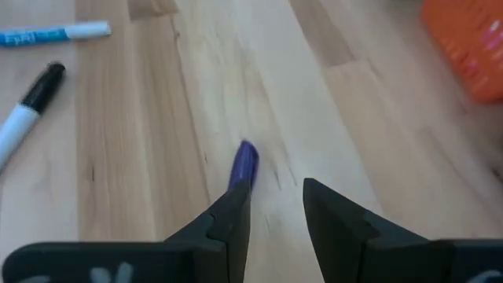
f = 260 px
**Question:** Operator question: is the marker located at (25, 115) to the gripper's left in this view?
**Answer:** Yes

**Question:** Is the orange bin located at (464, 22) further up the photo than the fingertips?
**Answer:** Yes.

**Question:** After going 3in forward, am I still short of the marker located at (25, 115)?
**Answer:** No

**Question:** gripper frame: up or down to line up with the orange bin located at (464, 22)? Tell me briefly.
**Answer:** It's up.

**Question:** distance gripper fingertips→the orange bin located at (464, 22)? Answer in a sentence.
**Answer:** From the fingertips, the distance to the orange bin located at (464, 22) comes to 17.1cm.

